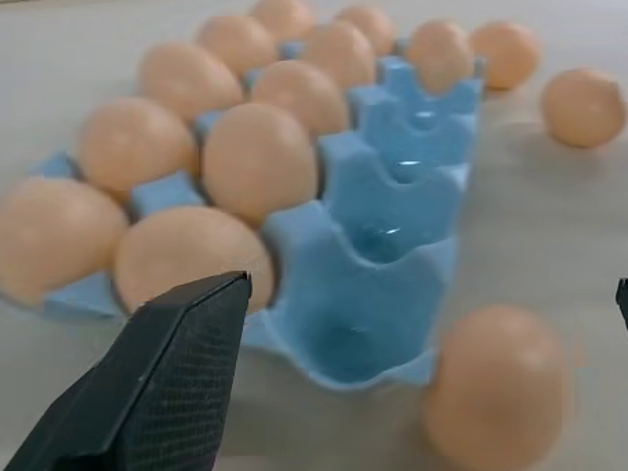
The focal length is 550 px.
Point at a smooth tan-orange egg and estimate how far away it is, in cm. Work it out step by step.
Location: (585, 111)
Edges: (585, 69), (585, 147)
Size in pixels = 147 - 69 = 78 px
Physical size ≈ 3.9 cm
Depth = focal length · physical size / size in pixels = 550 · 3.9 / 78 = 27.5 cm
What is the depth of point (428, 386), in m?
0.137
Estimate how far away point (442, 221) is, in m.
0.203
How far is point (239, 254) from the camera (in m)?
0.153
